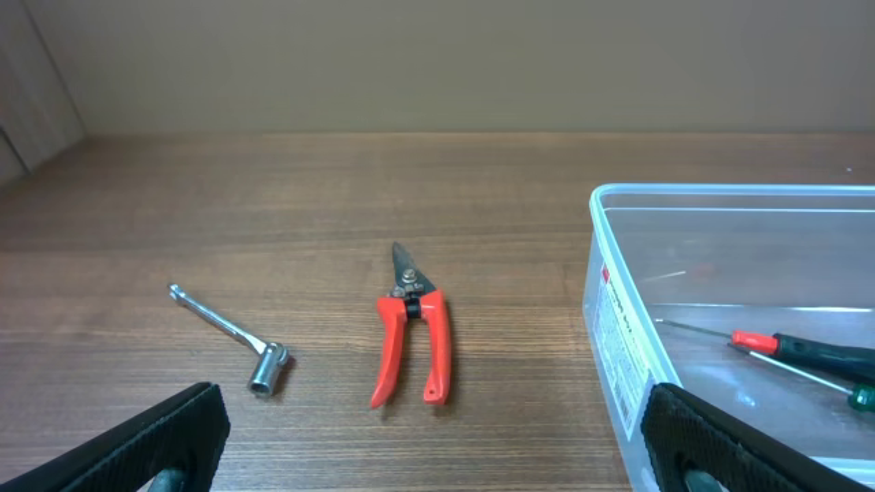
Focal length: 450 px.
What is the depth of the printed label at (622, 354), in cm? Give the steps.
Actual size ≈ 7.4 cm
Edges: (603, 268), (636, 415)
Size in pixels = √((636 − 603)² + (415 − 268)²) = 151 px
Depth = focal length × actual size / size in pixels = 450 × 7.4 / 151 = 22.1 cm
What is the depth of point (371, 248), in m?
0.408
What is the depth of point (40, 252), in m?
0.419
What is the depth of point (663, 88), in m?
0.571
